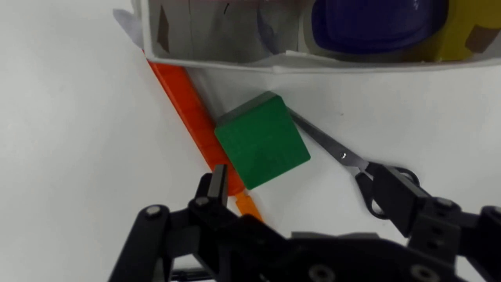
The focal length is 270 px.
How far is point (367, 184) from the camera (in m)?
0.239
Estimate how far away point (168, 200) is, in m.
0.241
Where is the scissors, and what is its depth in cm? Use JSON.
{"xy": [362, 169], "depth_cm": 23.6}
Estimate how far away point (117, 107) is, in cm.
21.9
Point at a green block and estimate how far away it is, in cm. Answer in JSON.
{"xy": [256, 132], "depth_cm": 17.7}
